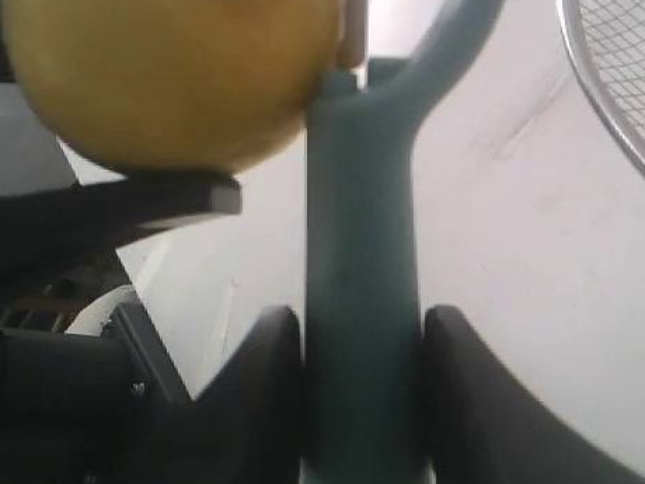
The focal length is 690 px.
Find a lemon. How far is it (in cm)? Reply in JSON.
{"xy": [171, 17], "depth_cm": 9.8}
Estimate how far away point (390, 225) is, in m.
0.104
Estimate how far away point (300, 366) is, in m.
0.109
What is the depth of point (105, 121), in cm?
10.4
